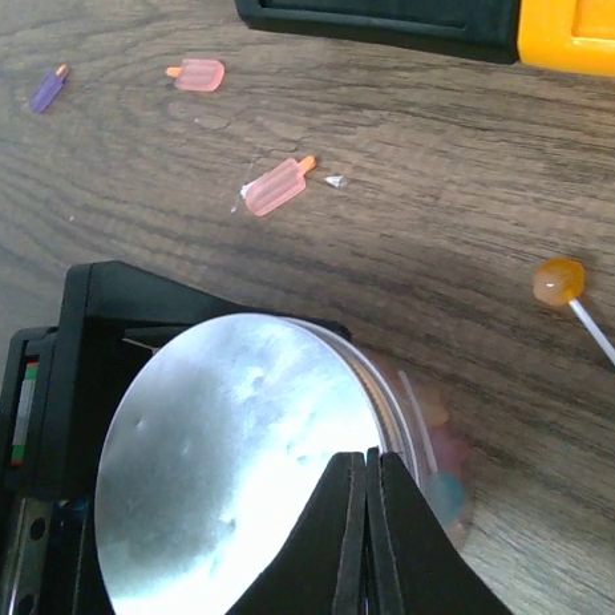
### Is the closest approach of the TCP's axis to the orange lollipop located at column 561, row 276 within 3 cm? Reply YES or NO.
NO.

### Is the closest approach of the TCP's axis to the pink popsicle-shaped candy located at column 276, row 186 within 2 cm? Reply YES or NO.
NO.

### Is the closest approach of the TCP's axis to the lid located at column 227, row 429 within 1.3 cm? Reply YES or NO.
NO.

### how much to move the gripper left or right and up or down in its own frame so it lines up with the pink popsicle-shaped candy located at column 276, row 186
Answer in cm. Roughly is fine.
You'd move 4 cm left and 2 cm up.

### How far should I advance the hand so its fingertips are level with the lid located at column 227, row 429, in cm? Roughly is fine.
2 cm forward.

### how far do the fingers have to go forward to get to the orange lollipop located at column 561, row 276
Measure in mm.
Roughly 68 mm.

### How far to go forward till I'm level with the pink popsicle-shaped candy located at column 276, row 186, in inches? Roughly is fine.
6 in from the fingertips.

